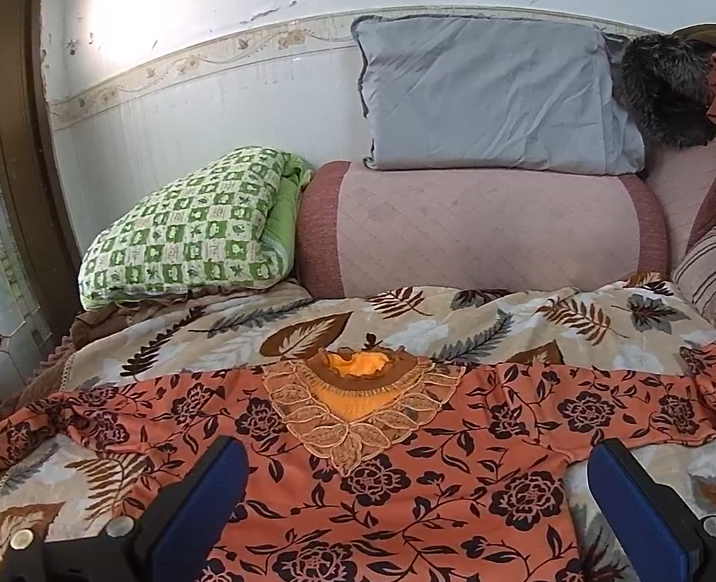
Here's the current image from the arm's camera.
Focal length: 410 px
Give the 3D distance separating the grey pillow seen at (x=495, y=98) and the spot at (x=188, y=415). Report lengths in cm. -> 81.8 cm
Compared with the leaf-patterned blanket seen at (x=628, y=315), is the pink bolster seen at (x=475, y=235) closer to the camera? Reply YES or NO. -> NO
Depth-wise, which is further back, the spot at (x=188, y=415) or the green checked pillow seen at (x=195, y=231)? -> the green checked pillow seen at (x=195, y=231)
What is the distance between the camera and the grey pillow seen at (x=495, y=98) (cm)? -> 77.2 cm
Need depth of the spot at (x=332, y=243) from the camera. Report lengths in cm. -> 80.1 cm
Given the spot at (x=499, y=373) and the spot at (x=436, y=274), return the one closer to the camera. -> the spot at (x=499, y=373)
